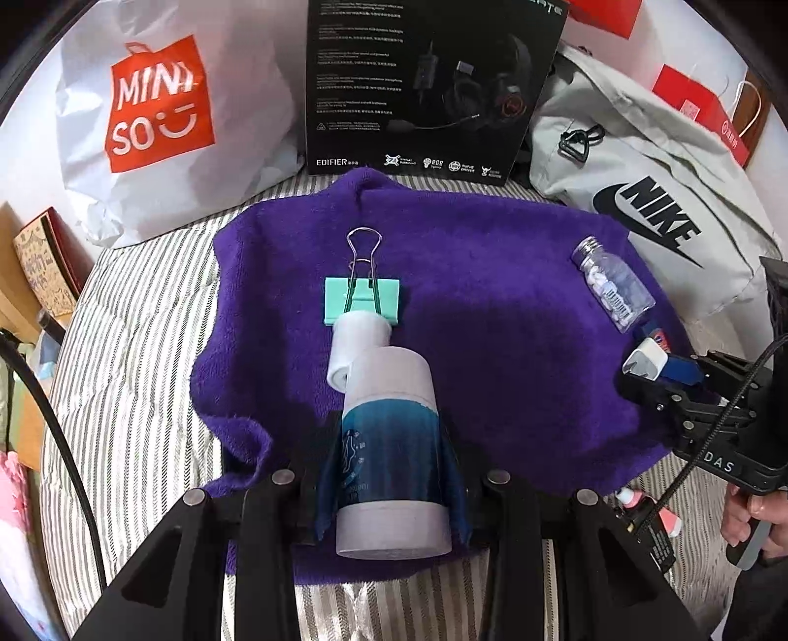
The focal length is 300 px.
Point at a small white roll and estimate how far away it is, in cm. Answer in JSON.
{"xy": [359, 330], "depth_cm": 13.5}
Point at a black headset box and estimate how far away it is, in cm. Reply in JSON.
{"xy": [422, 88], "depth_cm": 18.2}
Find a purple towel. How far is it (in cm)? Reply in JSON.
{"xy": [523, 354], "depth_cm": 17.2}
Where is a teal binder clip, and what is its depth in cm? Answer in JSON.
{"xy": [373, 295], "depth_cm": 16.1}
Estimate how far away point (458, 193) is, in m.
0.196
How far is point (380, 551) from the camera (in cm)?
6.9
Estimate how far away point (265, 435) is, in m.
0.106
